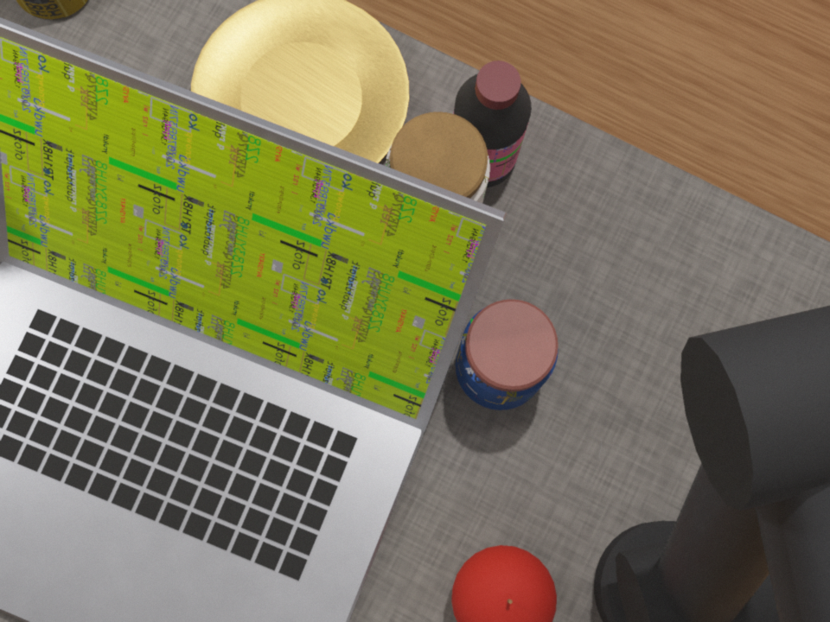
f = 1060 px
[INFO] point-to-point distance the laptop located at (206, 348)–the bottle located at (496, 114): 28 cm
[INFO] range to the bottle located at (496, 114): 73 cm
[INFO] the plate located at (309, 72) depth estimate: 86 cm
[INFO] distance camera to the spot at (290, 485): 78 cm
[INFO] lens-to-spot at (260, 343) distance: 78 cm
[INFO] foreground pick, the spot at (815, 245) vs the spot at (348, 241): the spot at (348, 241)
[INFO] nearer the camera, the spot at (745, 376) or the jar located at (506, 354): the spot at (745, 376)
